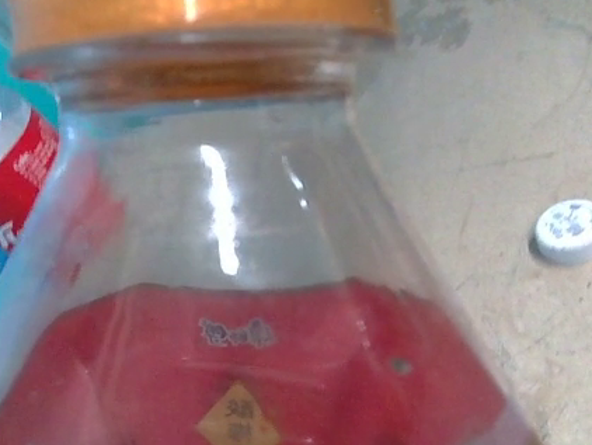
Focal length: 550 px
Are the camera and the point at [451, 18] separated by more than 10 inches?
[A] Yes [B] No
[A]

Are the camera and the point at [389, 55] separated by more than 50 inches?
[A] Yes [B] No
[B]

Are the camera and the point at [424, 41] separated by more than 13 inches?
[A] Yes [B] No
[A]

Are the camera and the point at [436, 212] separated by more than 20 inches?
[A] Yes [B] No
[B]

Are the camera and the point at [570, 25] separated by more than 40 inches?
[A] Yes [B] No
[B]

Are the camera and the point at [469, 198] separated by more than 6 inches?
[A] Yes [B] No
[A]

